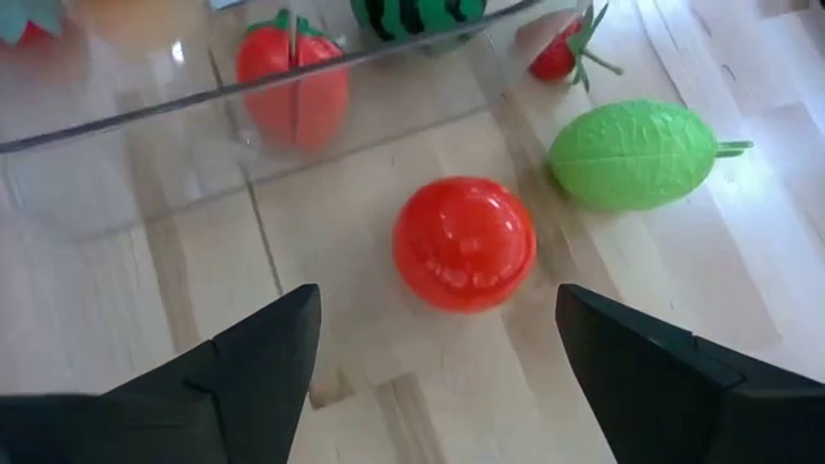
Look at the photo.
Operator: After turning the image a quarter turn clockwise, would the green lime sit above or below the red ball?
Robot: below
Operator: Suppose a detector swapped the horizontal pixel positions of the red ball and the green lime, with x growing rightward. Would the x-value it gives the green lime be too small or too large?
Robot: too small
Operator: A scanner reads this picture one horizontal line at a time, beginning with the bottom line. Which of the green lime or the red ball does it reach first?
Robot: the red ball
Operator: If pixel rows were numbered from the bottom of the photo upward, which of the red ball or the green lime would sit on a higher-numbered row?
Robot: the green lime
